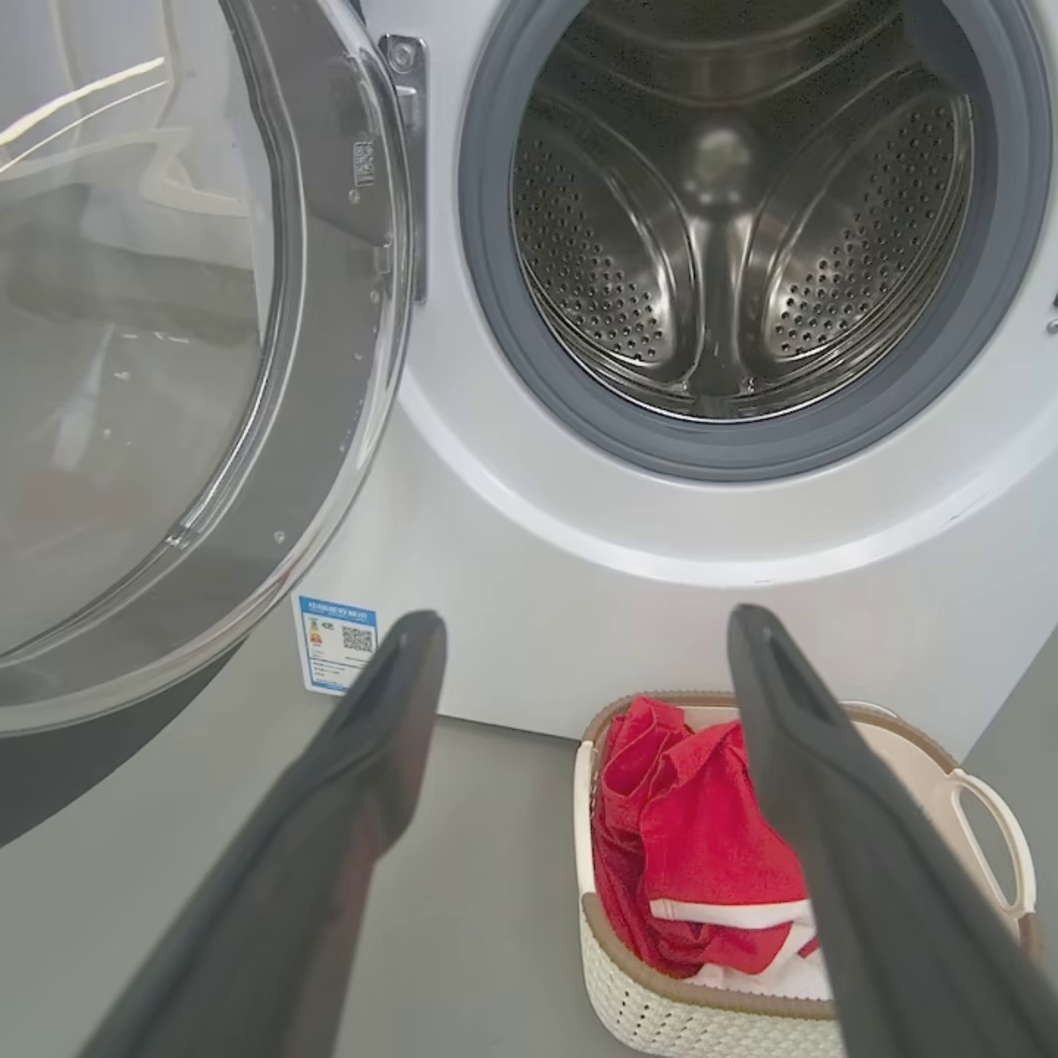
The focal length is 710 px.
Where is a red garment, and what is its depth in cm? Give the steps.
Location: (685, 842)
Endpoints: (627, 712), (736, 969)
Apparent span = sqrt((736 - 627)^2 + (969 - 712)^2) = 279 px
Real span ≈ 19.2 cm
Depth = focal length * real span / apparent span = 710 * 19.2 / 279 = 48.9 cm
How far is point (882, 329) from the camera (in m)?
0.501
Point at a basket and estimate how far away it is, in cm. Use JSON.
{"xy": [673, 1019], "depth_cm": 42.3}
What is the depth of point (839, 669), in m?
0.607
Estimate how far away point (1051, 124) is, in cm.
39.3
